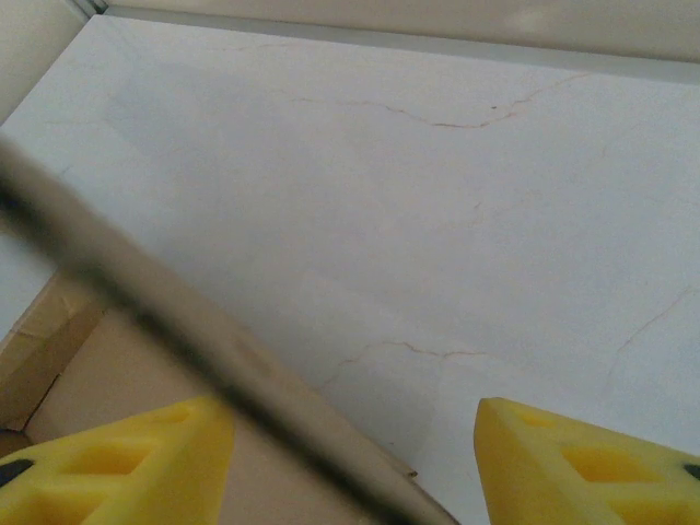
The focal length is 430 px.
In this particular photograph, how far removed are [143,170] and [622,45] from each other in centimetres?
43.1

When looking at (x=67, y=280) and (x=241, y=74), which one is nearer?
(x=67, y=280)

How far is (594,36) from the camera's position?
31.5cm

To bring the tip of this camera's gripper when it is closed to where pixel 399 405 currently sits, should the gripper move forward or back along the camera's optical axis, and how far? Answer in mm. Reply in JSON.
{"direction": "forward", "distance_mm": 161}

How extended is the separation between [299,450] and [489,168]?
0.730ft

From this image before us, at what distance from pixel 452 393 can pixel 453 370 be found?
0.013 meters

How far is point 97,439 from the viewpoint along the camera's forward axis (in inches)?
2.79

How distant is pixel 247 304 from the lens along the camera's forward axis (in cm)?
32.2

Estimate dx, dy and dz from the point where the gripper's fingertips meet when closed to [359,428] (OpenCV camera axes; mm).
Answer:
(5, 66, 163)

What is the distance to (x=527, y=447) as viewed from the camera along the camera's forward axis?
6.8 centimetres

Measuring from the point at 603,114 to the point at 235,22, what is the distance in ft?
1.356

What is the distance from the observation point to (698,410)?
8.08 inches

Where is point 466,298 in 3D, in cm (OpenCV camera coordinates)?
(7.4, 2.2, 26.7)

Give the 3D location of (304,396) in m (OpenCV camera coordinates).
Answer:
(-0.028, 0.086, 0.277)

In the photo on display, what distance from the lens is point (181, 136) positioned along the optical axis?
1.436 ft

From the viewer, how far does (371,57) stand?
0.385 meters

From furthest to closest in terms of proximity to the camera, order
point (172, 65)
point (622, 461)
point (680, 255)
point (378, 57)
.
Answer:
point (172, 65), point (378, 57), point (680, 255), point (622, 461)

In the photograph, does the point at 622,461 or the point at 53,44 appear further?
the point at 53,44

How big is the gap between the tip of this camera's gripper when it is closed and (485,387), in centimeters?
17.1

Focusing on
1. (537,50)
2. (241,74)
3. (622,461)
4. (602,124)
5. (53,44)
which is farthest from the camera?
(53,44)

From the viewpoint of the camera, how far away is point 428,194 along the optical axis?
307 millimetres

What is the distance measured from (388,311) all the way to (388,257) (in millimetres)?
39

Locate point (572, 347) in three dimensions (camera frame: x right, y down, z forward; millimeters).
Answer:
(124, 47, 235)

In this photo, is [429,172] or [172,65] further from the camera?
[172,65]

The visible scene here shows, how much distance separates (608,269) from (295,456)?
21.3 cm

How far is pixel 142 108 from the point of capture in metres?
0.484

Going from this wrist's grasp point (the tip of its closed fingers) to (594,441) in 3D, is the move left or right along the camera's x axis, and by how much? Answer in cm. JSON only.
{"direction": "right", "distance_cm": 3.9}
